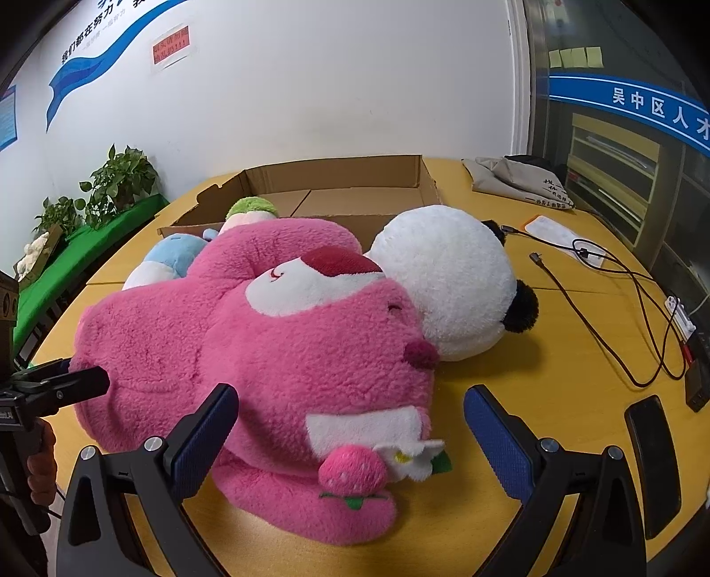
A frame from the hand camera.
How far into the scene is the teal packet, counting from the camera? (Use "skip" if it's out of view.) skip
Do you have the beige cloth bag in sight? Yes.
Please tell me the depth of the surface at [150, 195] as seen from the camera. 104.0 centimeters.
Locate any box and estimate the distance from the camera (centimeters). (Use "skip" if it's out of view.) [337, 173], 59.2 centimeters
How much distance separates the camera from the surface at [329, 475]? 8.8 centimeters.
